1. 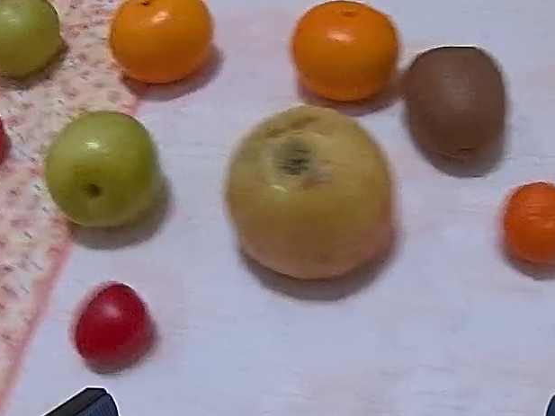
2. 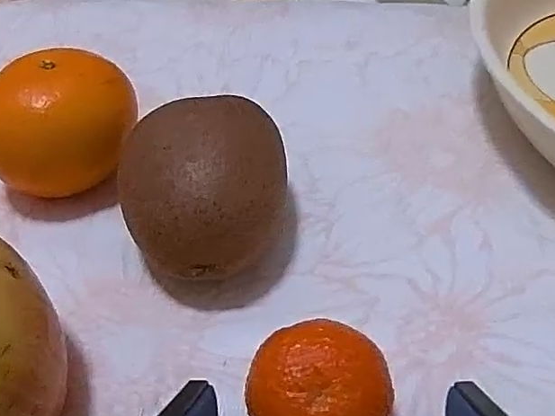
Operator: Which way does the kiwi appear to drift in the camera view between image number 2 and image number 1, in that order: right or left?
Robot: right
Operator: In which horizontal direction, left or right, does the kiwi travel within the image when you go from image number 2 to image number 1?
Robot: right
